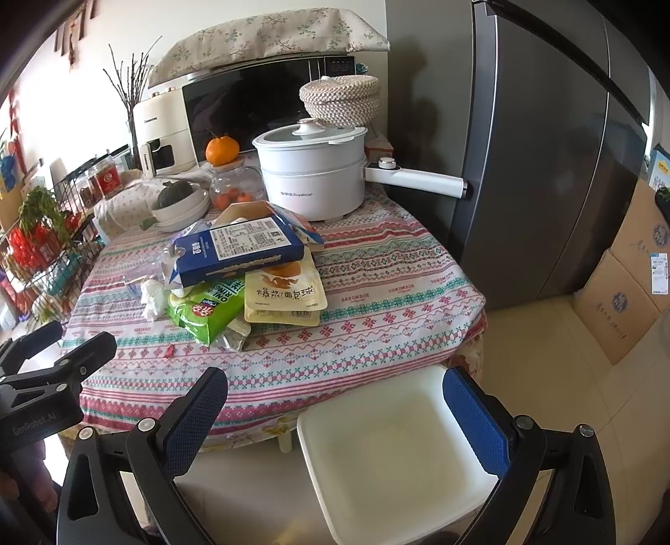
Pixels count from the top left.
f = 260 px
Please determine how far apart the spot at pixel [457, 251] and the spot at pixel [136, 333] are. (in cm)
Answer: approximately 65.6 centimetres
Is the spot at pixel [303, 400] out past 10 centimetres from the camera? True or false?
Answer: true
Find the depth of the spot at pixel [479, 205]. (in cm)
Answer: approximately 42.1 centimetres
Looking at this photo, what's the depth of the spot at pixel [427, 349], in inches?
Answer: approximately 11.8 inches
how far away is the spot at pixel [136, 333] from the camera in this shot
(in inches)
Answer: approximately 13.0 inches
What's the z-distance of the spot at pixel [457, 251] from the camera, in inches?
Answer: approximately 20.8 inches
